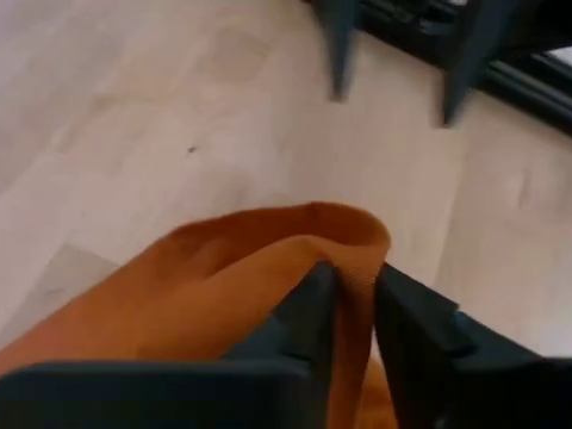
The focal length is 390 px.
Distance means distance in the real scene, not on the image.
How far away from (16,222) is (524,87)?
0.441m

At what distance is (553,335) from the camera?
0.925 feet

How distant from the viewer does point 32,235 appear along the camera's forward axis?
242 millimetres

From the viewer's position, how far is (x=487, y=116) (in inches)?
14.32

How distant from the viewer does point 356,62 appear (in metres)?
0.358

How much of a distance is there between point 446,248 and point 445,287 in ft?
0.105

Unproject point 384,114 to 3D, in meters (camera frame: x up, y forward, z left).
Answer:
(0.088, 0.338, -0.088)

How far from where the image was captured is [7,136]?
263 millimetres

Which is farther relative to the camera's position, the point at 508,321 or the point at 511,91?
the point at 511,91

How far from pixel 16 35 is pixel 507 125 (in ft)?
1.377

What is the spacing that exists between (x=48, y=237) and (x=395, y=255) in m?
0.229

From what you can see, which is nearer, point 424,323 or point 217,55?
point 424,323

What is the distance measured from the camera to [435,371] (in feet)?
0.200

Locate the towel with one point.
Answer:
[349, 243]

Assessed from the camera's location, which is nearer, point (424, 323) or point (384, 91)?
point (424, 323)

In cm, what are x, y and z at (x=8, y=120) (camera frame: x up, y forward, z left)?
(6.2, 26.7, 18.2)

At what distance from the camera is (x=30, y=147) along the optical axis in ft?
0.863

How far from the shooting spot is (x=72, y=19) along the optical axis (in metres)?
0.309
